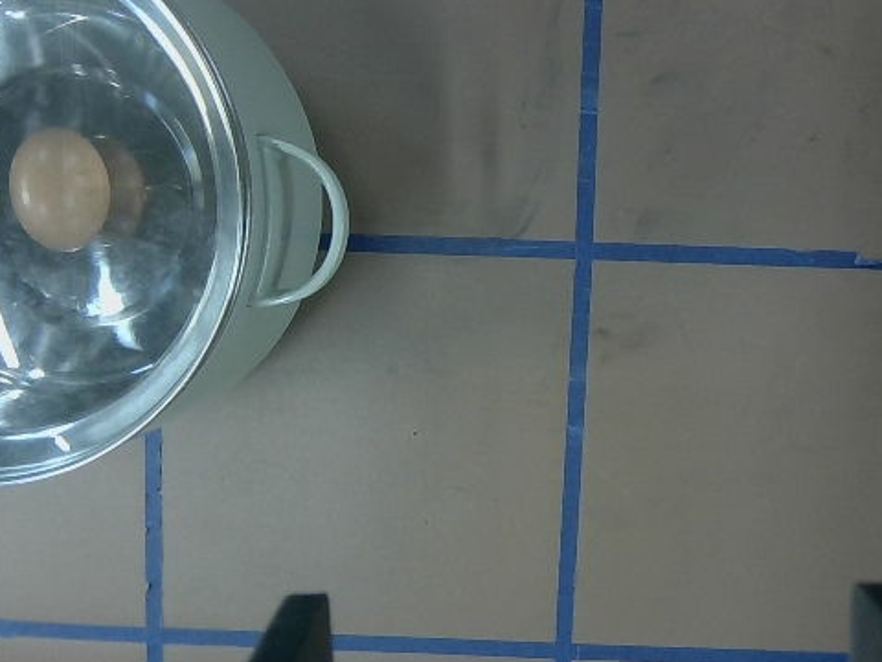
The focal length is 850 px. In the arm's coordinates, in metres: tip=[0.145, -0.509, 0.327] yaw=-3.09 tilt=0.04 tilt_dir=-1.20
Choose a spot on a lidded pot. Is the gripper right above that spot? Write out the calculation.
Lidded pot: pixel (232, 366)
Where the gripper would land: (551, 364)
Error right in the picture: about -0.149 m
Error up in the picture: about 0.014 m
Picture right, in the arm's axes = (cos(yaw), sin(yaw)) = (cos(-3.09), sin(-3.09)) = (-0.999, -0.052)
Picture up, in the arm's axes = (-sin(yaw), cos(yaw)) = (0.052, -0.999)
Move = error right * picture right + error up * picture up = -0.149 * (-0.999, -0.052) + 0.014 * (0.052, -0.999) = (0.150, -0.006) m
Target = tip + move = (0.145, -0.509) + (0.150, -0.006) = (0.295, -0.515) m
Length of the move = sqrt(0.150^2 + (-0.006)^2) = 0.150 m
Lined up (within 0.02 m)? 0.150 >= 0.02, so no
